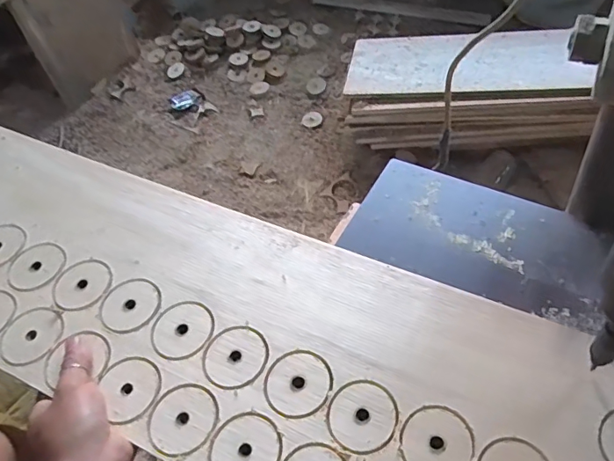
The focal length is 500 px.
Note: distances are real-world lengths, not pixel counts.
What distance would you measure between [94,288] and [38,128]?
1.145 meters

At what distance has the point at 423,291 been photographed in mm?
448

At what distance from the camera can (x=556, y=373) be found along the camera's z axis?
38.4cm

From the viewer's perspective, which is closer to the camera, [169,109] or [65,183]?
[65,183]

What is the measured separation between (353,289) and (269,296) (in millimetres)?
79

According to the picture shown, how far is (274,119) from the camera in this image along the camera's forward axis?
133.7 centimetres

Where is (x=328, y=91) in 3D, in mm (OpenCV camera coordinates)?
(63, -388, 1382)

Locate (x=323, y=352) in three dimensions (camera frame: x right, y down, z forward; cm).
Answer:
(1.5, 10.4, 42.8)

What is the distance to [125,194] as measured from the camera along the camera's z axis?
548 millimetres

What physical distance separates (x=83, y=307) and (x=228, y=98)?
3.375 ft

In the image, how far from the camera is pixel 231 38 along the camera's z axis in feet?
4.979

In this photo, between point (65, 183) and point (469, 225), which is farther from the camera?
point (65, 183)

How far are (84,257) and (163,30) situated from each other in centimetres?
143.7

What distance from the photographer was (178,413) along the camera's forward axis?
0.415 metres

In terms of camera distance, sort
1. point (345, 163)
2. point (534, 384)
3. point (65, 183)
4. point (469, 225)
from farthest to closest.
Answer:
point (345, 163), point (65, 183), point (469, 225), point (534, 384)

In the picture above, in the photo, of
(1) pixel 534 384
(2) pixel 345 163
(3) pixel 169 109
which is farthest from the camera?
(3) pixel 169 109

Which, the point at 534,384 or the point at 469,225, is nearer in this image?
the point at 534,384

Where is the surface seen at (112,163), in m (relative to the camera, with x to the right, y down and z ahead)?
(-0.492, -0.172, 1.324)

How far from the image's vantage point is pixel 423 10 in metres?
1.560

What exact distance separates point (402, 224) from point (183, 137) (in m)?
0.959

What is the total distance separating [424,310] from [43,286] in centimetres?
36.9

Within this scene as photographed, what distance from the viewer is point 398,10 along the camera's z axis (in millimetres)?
1557

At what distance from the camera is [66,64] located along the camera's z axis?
137.9 cm
